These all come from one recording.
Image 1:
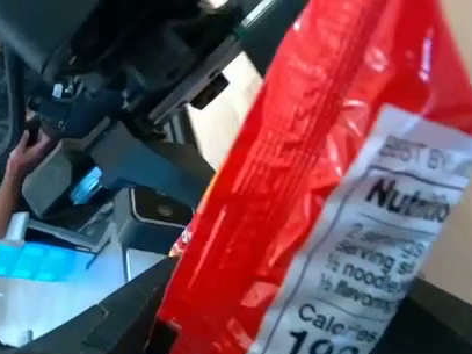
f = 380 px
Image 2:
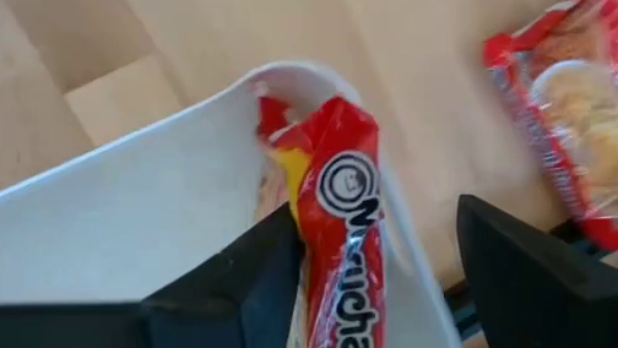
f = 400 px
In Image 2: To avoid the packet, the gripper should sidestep left.
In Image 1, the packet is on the right.
